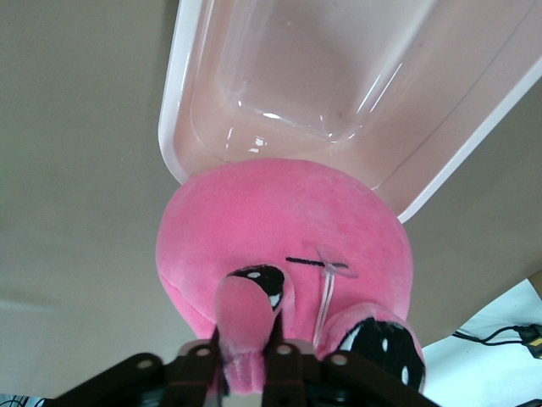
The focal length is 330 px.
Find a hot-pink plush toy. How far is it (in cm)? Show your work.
Pixel: (264, 237)
Edge pixels: (160, 279), (412, 271)
Span in the image = √((412 - 160)² + (279 - 271)²) = 252 px
Real span ≈ 15.8 cm
Depth = focal length × real span / span in the image = 330 × 15.8 / 252 = 20.7 cm
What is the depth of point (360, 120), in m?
0.39
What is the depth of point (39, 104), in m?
0.37
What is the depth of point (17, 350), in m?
0.76
